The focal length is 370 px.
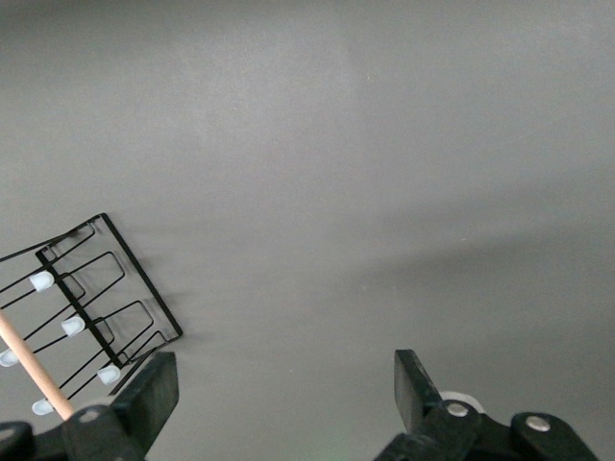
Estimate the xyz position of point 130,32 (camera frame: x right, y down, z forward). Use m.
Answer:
(-0.239, -0.269, 0.489)

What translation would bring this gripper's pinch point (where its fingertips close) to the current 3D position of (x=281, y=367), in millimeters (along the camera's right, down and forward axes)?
(-37, 150, 431)

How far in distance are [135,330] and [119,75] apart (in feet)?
1.267

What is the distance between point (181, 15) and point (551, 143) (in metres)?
0.511

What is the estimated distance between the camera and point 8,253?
58.3 centimetres

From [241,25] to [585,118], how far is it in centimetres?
45.8

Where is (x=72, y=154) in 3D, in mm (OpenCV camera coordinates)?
(-345, -117, 535)

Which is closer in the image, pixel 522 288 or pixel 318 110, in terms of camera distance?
pixel 318 110

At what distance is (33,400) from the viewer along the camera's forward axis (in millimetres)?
650

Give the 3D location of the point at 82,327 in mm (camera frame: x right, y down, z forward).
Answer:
(-362, 148, 586)

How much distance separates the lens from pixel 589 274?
0.521 metres

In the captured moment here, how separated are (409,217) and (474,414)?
1.428ft

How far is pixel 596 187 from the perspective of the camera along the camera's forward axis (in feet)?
1.617

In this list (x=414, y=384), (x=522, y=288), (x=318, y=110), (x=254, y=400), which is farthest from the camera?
(x=254, y=400)

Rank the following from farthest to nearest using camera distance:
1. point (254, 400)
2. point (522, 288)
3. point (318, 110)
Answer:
point (254, 400)
point (522, 288)
point (318, 110)

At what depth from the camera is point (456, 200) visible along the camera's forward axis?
1.675 ft

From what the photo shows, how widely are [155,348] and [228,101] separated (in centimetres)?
40.4

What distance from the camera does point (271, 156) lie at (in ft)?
1.688

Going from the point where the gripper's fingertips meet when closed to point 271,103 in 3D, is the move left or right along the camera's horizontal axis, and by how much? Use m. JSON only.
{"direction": "left", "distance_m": 0.042}

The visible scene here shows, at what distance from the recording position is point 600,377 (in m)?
0.556

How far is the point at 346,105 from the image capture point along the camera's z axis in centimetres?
49.1

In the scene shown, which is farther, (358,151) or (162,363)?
(358,151)

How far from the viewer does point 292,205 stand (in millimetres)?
529

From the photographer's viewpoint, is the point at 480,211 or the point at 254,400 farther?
the point at 254,400

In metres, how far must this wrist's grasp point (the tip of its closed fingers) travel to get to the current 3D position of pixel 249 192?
0.393

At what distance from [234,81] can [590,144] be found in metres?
0.473

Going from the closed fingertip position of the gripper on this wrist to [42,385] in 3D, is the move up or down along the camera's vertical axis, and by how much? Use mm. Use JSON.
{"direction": "down", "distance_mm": 79}
